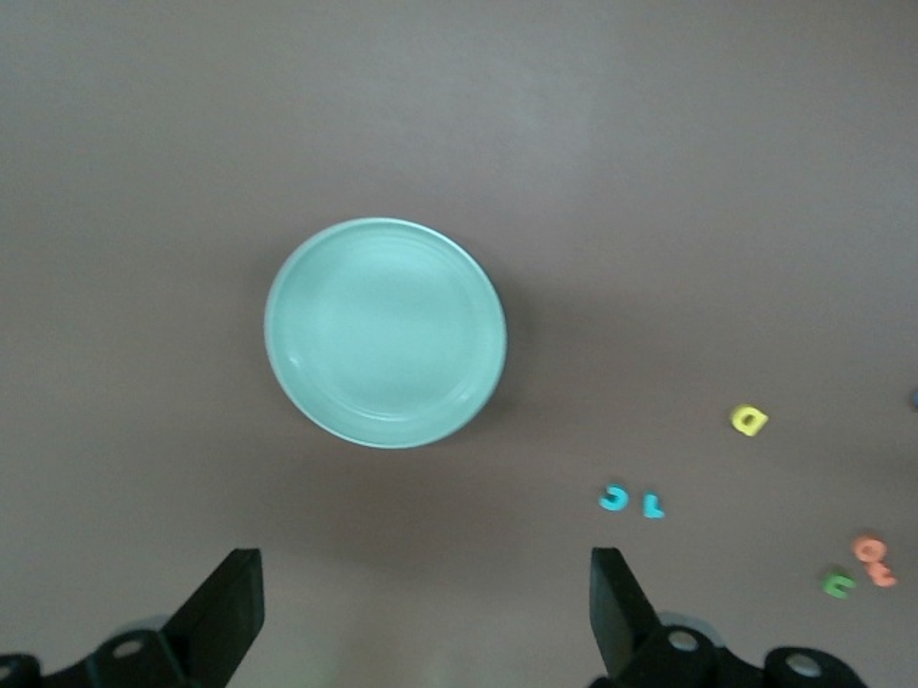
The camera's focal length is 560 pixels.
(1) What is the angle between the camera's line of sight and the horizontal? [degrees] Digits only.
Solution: 74
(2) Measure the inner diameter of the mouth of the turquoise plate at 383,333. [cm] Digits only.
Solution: 18.9
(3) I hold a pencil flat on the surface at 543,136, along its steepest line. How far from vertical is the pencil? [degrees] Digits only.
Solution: 90
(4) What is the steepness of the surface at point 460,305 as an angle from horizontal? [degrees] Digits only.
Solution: 6
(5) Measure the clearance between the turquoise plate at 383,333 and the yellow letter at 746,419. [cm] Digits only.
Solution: 21.4
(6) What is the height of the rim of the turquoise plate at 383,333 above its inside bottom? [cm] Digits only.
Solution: 2.3
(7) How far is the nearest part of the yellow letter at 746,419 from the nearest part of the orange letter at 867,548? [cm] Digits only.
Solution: 16.5
